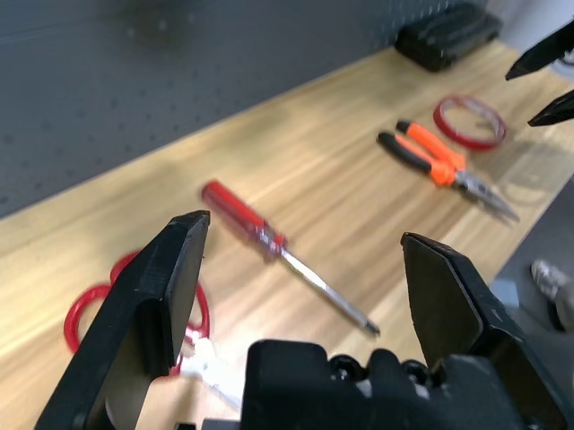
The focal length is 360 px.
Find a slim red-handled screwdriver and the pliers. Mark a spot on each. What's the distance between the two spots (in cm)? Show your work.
Slim red-handled screwdriver: at (242, 219), depth ~ 27.7 cm
Pliers: at (441, 163), depth ~ 35.1 cm
Gap in the image plane ~ 19.7 cm
Depth gap = 35.1 - 27.7 = 7.4 cm
Total distance = sqrt(gap in the image plane**2 + depth gap**2) = sqrt(19.7**2 + 7.4**2) = 21.0 cm
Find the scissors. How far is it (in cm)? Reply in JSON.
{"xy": [204, 365], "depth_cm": 23.1}
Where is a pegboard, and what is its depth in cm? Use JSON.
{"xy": [108, 80], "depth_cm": 25.6}
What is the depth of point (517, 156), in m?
0.377
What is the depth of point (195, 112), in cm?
33.4
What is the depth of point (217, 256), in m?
0.285
